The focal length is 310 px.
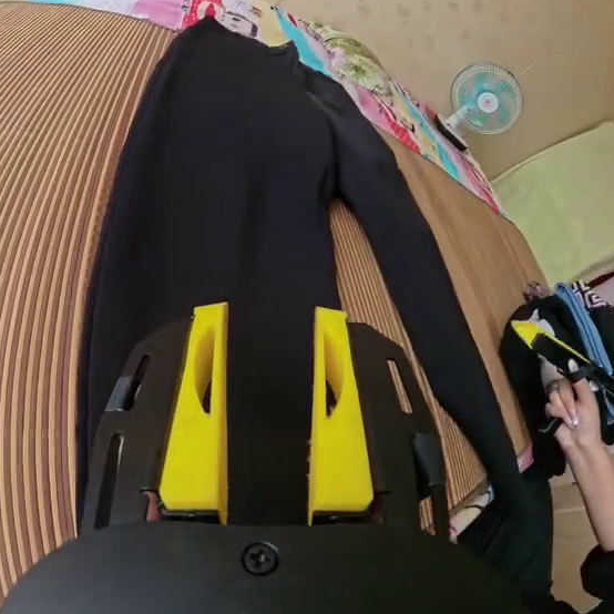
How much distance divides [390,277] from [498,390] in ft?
1.055

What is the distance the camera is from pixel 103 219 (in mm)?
209

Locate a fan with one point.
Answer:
[484, 98]

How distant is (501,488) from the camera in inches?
12.33

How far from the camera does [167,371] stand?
0.282 ft

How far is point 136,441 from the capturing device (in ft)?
0.216

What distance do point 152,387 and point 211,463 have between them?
0.031 meters

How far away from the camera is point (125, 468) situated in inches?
2.37

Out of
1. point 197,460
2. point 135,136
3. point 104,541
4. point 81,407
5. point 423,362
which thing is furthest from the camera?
point 423,362

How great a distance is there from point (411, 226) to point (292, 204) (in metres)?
0.162

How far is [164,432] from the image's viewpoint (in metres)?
0.069

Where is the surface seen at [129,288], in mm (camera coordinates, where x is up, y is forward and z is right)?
(14, 196, -124)

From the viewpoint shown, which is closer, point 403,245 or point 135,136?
point 135,136

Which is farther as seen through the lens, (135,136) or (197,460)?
(135,136)

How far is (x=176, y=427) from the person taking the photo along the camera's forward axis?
0.071m

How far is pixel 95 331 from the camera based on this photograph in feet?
0.566

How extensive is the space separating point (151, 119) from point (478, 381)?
45.8 cm

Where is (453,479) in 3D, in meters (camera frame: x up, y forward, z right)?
(-0.192, 0.301, 0.170)

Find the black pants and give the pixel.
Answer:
[227,193]
